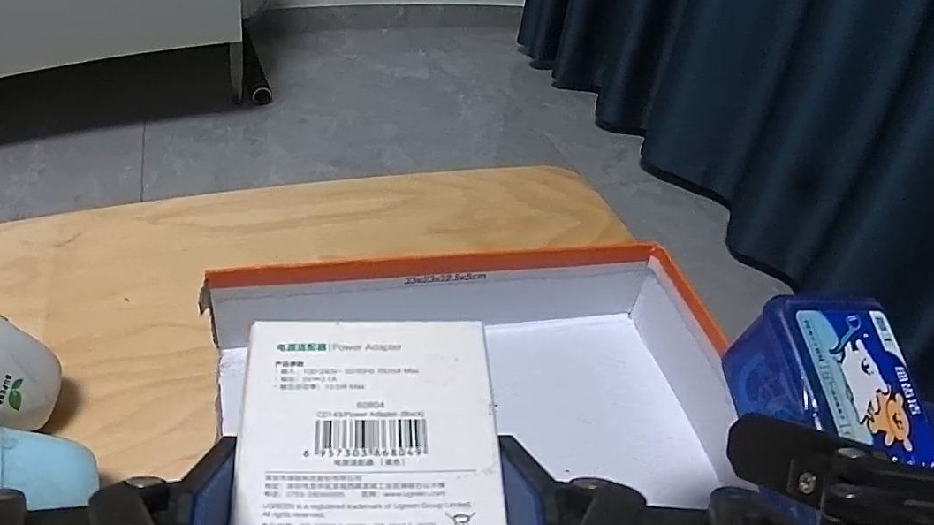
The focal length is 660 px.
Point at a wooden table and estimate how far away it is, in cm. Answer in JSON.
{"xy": [89, 264], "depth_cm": 35.9}
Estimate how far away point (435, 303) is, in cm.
31.8
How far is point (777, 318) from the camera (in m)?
0.157
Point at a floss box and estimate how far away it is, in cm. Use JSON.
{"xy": [831, 379], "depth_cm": 14.5}
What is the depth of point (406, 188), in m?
0.428
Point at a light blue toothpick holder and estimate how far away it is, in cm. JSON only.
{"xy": [1, 467], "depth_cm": 20.1}
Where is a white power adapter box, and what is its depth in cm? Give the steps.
Position in the image: (369, 476)
Endpoints: (234, 479), (501, 474)
Size in the image = √((501 - 234)² + (479 - 474)²) = 267 px
True size ≈ 5.6 cm
Distance = focal length · true size / size in the image = 660 · 5.6 / 267 = 13.8 cm
